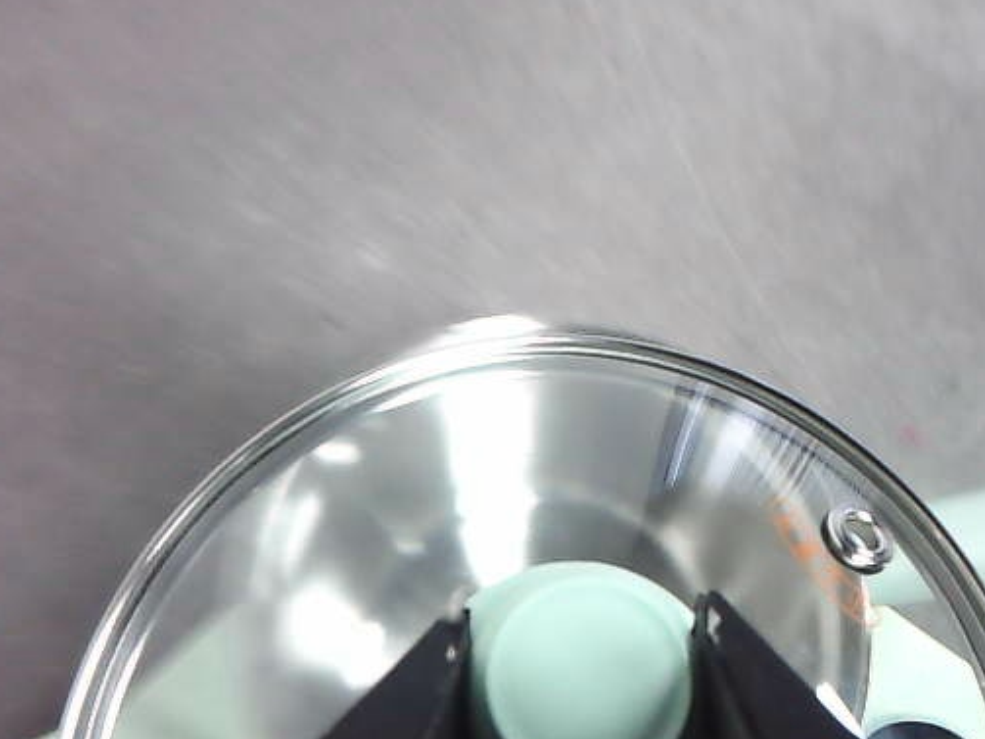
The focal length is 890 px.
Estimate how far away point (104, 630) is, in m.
0.14
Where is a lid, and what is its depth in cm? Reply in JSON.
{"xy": [519, 445], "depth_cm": 17.5}
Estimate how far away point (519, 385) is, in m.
0.18
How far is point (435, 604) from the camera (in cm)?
16.4
